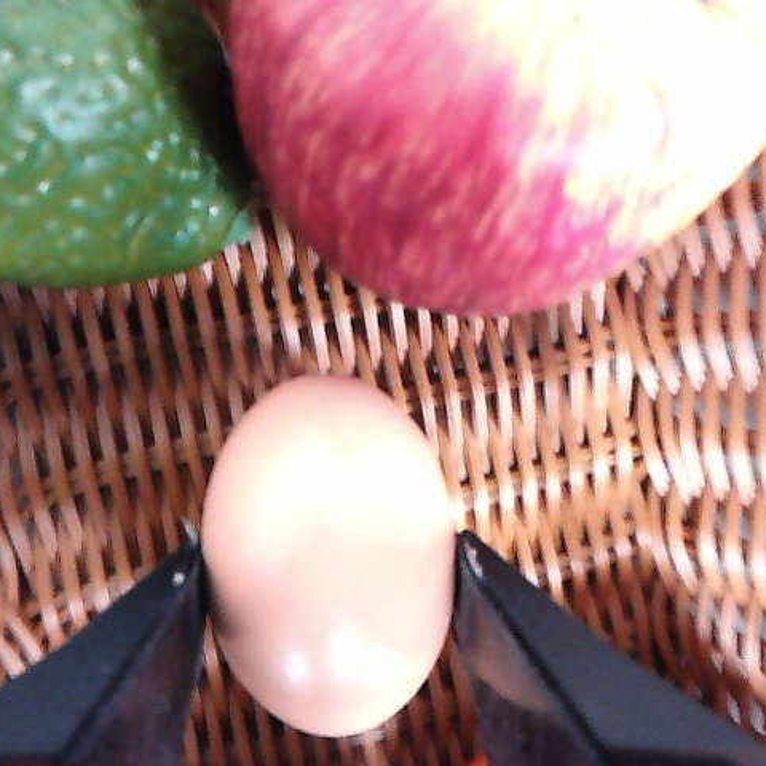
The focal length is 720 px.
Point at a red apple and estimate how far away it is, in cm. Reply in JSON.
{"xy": [479, 155], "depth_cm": 7.1}
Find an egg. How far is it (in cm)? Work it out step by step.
Location: (329, 527)
Opposite edges: (328, 377), (328, 736)
Size in pixels = 736 - 377 = 359 px
Real size ~ 5.5 cm
Depth = focal length * real size / size in pixels = 720 * 5.5 / 359 = 11.0 cm
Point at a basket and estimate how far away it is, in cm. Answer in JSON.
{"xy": [18, 439], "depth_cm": 14.1}
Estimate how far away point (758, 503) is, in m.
0.131
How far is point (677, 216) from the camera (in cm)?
8.4
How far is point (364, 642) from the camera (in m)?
0.107
